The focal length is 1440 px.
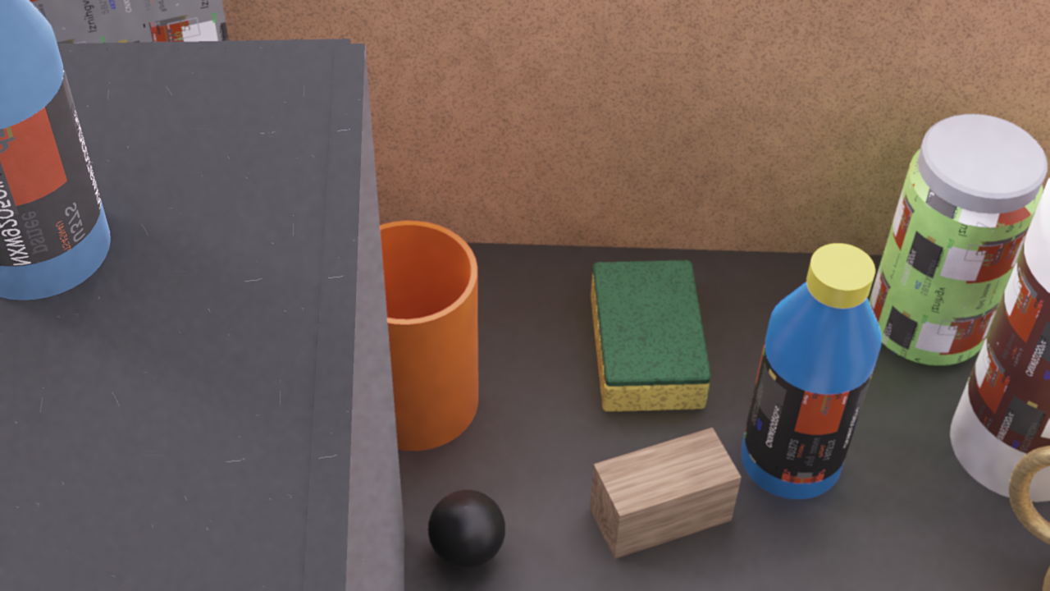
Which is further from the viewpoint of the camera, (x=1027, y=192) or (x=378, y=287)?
(x=1027, y=192)

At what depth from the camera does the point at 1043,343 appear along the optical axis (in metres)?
0.697

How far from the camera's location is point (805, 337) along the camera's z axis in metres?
0.695

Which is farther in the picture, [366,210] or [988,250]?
[988,250]

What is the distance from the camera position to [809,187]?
0.858 m

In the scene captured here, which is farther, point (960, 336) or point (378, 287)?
point (960, 336)

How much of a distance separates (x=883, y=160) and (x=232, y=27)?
379 mm

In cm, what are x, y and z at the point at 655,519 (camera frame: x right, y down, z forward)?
(6.7, 11.4, 73.6)

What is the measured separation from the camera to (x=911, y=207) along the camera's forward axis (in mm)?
774

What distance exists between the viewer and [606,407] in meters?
0.810

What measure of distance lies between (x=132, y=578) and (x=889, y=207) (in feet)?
1.986

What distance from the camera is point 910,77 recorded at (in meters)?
0.794

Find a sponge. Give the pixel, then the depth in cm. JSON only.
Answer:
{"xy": [649, 336], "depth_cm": 81.4}

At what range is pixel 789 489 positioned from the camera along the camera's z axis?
30.39 inches

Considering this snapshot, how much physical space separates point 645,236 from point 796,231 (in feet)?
0.304

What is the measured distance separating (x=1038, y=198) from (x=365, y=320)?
1.426 ft

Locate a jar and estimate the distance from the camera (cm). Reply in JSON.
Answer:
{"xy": [956, 237], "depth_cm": 75.9}

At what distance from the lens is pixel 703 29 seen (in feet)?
2.535

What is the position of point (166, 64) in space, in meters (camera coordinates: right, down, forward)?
(-0.127, -0.082, 0.509)
